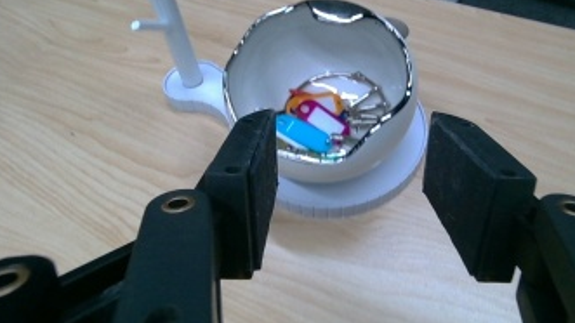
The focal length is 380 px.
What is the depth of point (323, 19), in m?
0.256
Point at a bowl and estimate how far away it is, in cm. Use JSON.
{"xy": [320, 65], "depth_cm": 33.2}
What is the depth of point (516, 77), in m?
0.373
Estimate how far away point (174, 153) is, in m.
0.332
